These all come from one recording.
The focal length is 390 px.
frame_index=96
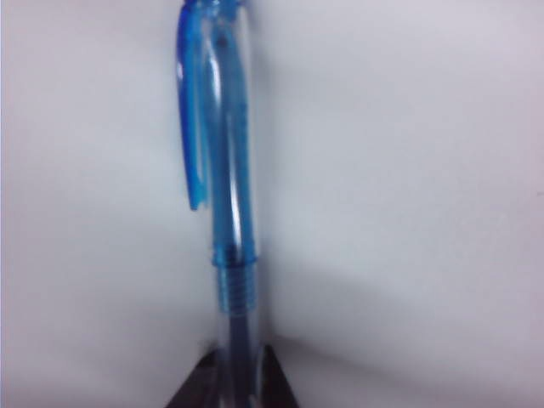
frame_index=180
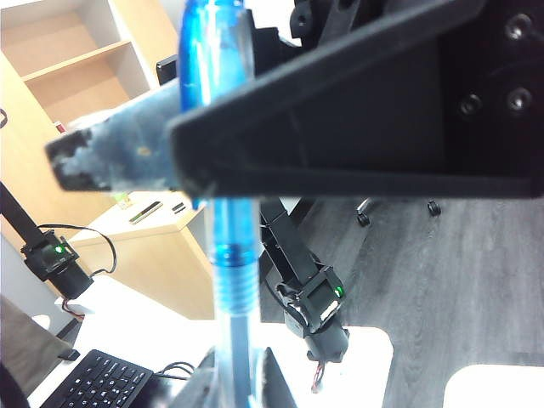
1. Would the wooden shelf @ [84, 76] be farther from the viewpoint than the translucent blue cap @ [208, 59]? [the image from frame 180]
yep
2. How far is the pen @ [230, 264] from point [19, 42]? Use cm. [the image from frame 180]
284 centimeters
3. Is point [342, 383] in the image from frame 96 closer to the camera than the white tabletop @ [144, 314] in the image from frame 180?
yep
